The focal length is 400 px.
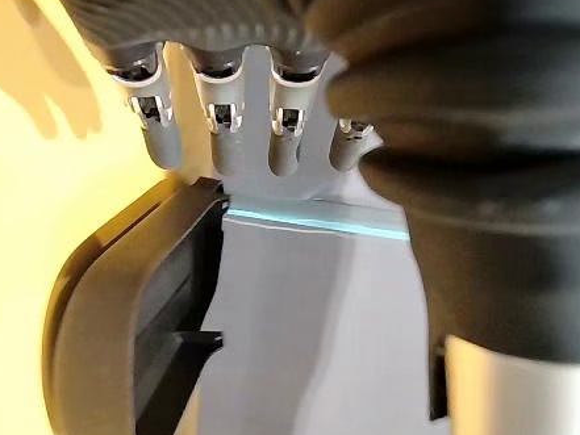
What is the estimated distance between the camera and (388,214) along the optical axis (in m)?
0.806

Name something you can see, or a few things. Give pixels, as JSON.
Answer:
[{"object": "housing", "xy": [137, 343]}]

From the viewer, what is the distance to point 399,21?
0.052 meters

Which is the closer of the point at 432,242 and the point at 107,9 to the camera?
the point at 432,242

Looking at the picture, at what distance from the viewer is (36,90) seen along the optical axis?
0.462 feet

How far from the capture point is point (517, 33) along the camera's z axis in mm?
45

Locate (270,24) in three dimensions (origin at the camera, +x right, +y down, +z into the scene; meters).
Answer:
(-0.004, -0.041, 0.085)

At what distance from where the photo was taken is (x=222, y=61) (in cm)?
12.6

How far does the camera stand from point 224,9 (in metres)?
0.081

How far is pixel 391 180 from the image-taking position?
6.2 cm

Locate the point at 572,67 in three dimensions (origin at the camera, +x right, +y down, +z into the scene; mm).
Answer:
(30, -16, 44)

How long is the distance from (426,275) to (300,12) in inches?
1.89

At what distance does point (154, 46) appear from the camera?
0.354 ft

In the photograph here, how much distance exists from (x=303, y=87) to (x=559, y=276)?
0.109 metres

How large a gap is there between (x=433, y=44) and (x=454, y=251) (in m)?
0.026

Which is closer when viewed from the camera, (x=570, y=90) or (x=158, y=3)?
(x=570, y=90)

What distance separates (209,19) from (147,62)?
0.041 m
